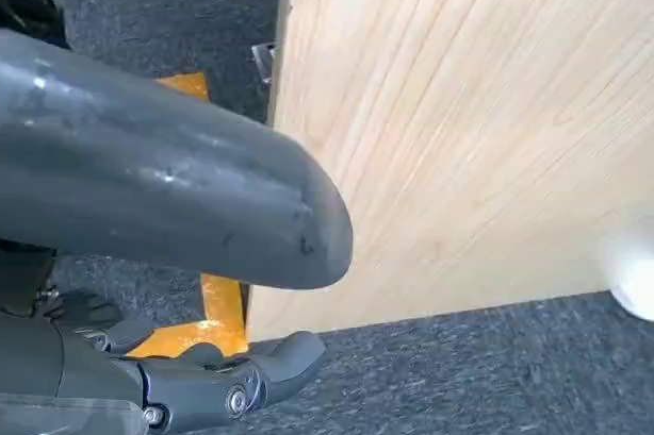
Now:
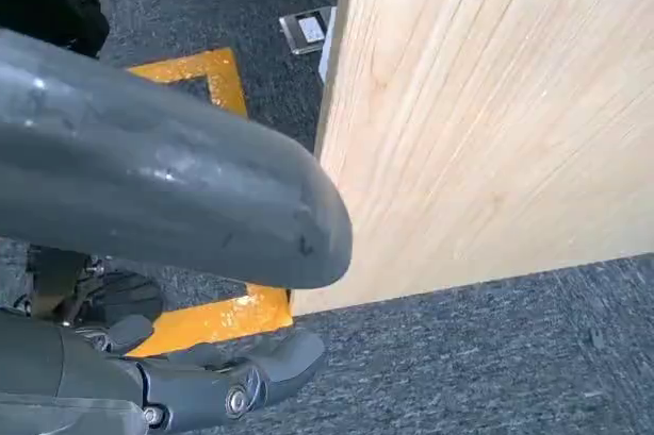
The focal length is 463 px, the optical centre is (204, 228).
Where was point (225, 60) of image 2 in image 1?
[197, 85]
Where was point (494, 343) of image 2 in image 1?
[440, 375]
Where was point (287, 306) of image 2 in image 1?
[243, 333]
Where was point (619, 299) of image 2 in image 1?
[556, 336]
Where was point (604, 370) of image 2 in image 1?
[540, 405]
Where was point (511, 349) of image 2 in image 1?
[456, 382]
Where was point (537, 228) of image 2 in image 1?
[478, 269]
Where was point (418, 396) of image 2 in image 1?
[366, 426]
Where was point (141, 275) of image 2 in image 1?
[100, 297]
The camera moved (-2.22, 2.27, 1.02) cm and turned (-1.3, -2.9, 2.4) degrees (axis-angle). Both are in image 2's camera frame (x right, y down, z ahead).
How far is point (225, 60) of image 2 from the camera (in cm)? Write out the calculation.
Same point in image 1: (197, 85)
Lens distortion: small
Corrected for the turn = (197, 85) rotated by (1.3, 2.9, -2.4) degrees = (214, 73)
Parallax in y = 73 − 60 = 13 px
Pixels from centre = 73 − 228 = -155 px
Depth = (focal length × move down − pixels from centre × move ahead) ÷ parallax = (463 × 2.27 − (-155) × 1.02) ÷ 13 = (1051.01 − (-158.1)) ÷ 13 = 1209.11 ÷ 13 = 93.0 cm
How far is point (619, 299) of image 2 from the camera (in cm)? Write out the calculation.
Same point in image 1: (556, 336)
Lens distortion: small
Corrected for the turn = (556, 336) rotated by (1.3, 2.9, -2.4) degrees = (597, 313)
Parallax in x = 597 − 619 = -22 px
Pixels from centre = 597 − 204 = 393 px
Depth = (focal length × move right − pixels from centre × move ahead) ÷ parallax = (463 × (-2.22) − 393 × 1.02) ÷ (-22) = (-1027.86 − 400.86) ÷ (-22) = -1428.72 ÷ (-22) = 64.9 cm
